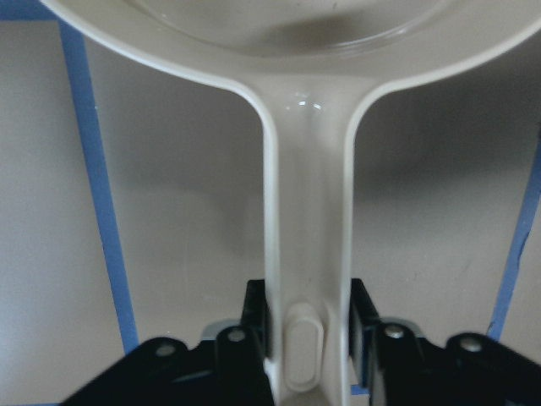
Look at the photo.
I want to know how far the spot at pixel (230, 148) is from the spot at pixel (220, 366). (Unit: metres) A rough figure will do. Use a full sentence.
In the real scene, the spot at pixel (230, 148) and the spot at pixel (220, 366) are separated by 0.13 meters, point to point.

Work out how far the spot at pixel (10, 246) is from the camera's viewpoint. (Unit: metres) A rough figure will do. Use a full sentence.
The distance from the camera to the spot at pixel (10, 246) is 0.21 meters.

Find which of the spot at pixel (7, 262) and the spot at pixel (220, 366) lies farther from the camera. Use a full sentence.
Of the spot at pixel (7, 262) and the spot at pixel (220, 366), the one farther from the camera is the spot at pixel (7, 262).

Which sits further from the lens, the spot at pixel (93, 350) or the spot at pixel (355, 30)? Use a full sentence.
Between the spot at pixel (355, 30) and the spot at pixel (93, 350), the object deeper in the scene is the spot at pixel (93, 350).

Depth reading at the spot at pixel (230, 148)? (Unit: metres) A rough figure will do. Use a full sentence.
The z-distance from the camera to the spot at pixel (230, 148) is 0.20 meters.

How far is the spot at pixel (445, 154) from me, looking through this camera? (Unit: metres) A rough figure will do. Use a full sentence.
From the look of it, the spot at pixel (445, 154) is 0.21 meters from the camera.

Q: distance between the spot at pixel (445, 154) and the spot at pixel (7, 262)? (Unit: metres) A rough figure will do. Use a full sentence.
The direct distance between the spot at pixel (445, 154) and the spot at pixel (7, 262) works out to 0.25 meters.

